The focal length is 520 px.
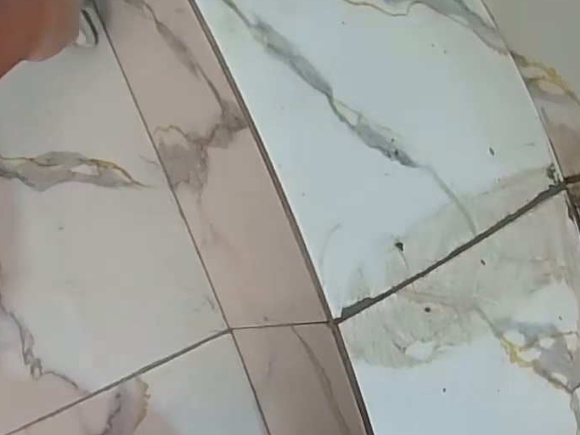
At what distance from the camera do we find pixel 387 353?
0.321 metres

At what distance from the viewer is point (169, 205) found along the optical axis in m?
0.480

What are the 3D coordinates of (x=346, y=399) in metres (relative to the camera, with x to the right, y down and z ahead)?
(0.039, 0.115, 0.324)

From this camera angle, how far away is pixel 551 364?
1.305 feet

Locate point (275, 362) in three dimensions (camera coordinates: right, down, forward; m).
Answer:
(-0.010, 0.117, 0.414)

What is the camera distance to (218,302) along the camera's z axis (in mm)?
479

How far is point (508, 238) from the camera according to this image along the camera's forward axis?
1.301 feet

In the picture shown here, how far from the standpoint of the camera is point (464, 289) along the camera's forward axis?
1.189ft

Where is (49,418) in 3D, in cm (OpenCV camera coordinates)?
(-20.5, 17.1, 39.1)

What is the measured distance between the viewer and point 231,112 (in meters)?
0.333

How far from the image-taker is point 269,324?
1.300 ft

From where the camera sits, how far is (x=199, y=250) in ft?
1.560
